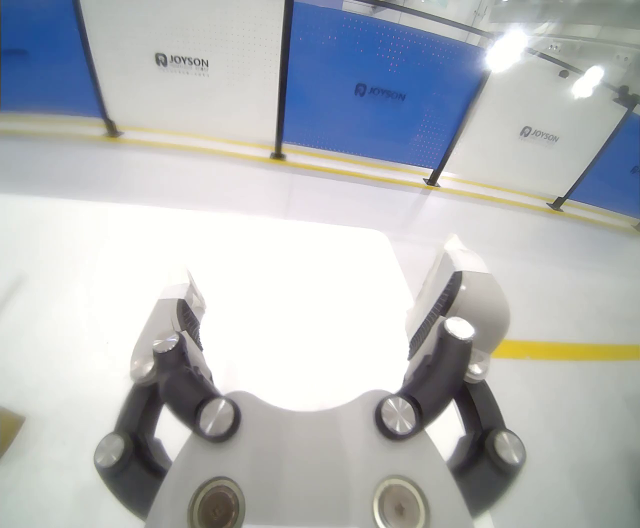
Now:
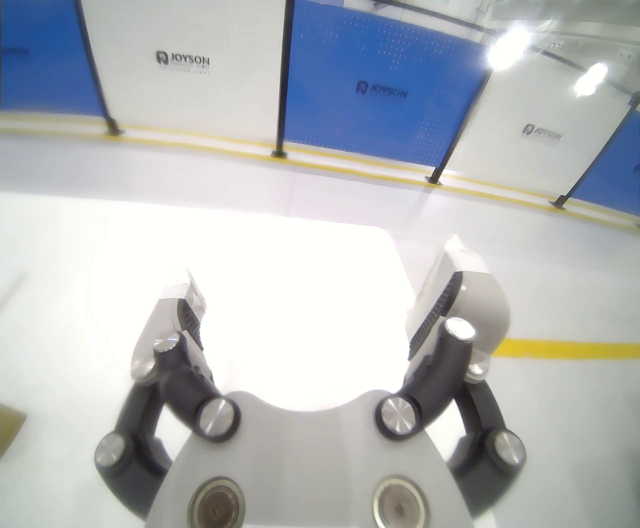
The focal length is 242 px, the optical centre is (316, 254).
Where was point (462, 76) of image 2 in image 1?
[460, 79]
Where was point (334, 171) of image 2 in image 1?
[333, 173]
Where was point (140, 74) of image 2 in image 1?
[139, 76]
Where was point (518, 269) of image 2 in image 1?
[516, 270]
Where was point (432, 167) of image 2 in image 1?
[430, 169]
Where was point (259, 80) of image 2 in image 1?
[258, 82]
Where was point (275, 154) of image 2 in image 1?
[273, 156]
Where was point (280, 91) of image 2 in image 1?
[279, 93]
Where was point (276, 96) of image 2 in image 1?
[275, 98]
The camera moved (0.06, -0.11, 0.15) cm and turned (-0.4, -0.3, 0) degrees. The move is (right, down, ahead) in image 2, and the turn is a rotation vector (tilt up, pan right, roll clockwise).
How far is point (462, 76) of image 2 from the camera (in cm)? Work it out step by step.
Same point in image 1: (460, 79)
Lens distortion: too large to triangulate
Estimated depth ≈ 164.0 cm
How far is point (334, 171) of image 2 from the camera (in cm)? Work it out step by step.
Same point in image 1: (333, 173)
Lens distortion: small
Without the rotation = (333, 173) rotated by (0.4, 0.3, 0) degrees = (334, 171)
Parallax in x = 334 - 334 = 0 px, too small to triangulate
Estimated depth ≈ 201.0 cm
